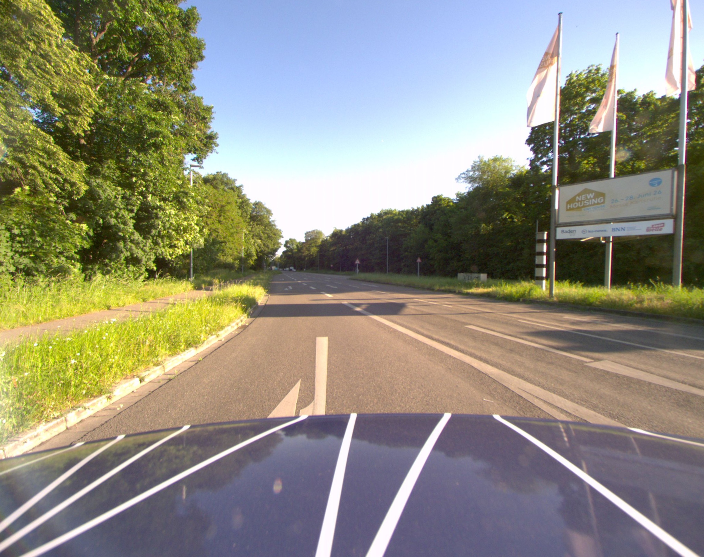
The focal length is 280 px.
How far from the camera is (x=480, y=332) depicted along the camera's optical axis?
699 cm

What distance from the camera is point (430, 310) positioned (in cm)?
1064

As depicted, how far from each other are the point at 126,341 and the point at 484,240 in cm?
3596

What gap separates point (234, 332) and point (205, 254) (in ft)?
62.5

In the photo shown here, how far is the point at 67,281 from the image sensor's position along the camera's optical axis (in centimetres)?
1006

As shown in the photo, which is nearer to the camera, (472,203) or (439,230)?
(472,203)

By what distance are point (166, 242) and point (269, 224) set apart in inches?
2445

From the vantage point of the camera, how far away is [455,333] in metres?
6.94

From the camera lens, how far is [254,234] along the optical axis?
70.6m

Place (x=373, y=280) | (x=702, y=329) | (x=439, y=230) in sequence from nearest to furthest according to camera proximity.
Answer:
(x=702, y=329)
(x=373, y=280)
(x=439, y=230)

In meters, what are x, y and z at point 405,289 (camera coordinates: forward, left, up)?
(19.97, -3.92, -0.81)

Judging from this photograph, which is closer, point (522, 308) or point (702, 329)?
point (702, 329)

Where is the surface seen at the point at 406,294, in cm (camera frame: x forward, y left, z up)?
(1635, -323, -96)

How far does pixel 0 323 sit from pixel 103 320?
6.59 ft

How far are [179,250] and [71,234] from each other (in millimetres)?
10162

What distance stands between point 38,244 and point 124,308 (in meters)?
3.16

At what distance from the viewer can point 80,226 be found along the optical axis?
1155cm

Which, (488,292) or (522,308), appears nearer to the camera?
(522,308)

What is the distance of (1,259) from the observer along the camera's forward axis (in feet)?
29.1

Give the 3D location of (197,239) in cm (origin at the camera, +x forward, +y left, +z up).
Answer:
(1832, 1012, 256)

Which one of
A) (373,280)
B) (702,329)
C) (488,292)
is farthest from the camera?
(373,280)

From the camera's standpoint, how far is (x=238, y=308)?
8570 millimetres

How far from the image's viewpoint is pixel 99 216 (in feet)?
38.7
